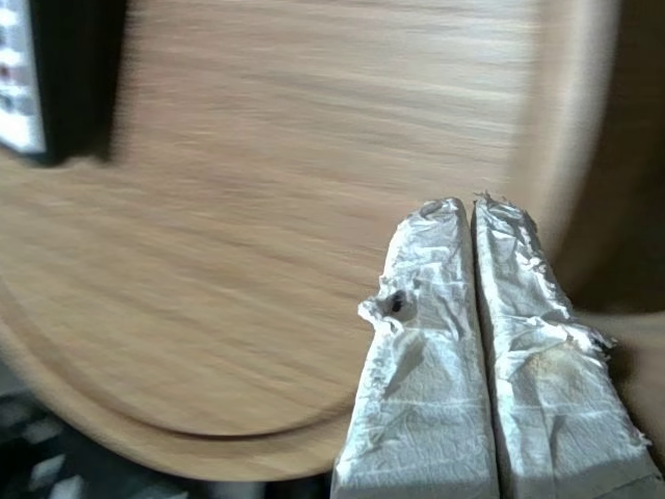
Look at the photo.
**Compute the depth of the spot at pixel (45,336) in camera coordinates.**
about 0.355 m

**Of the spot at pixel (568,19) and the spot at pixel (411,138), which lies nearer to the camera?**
the spot at pixel (568,19)

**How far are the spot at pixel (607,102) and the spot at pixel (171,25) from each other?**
about 0.157 m

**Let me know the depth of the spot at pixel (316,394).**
about 0.239 m

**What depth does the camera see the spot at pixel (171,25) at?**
about 0.246 m

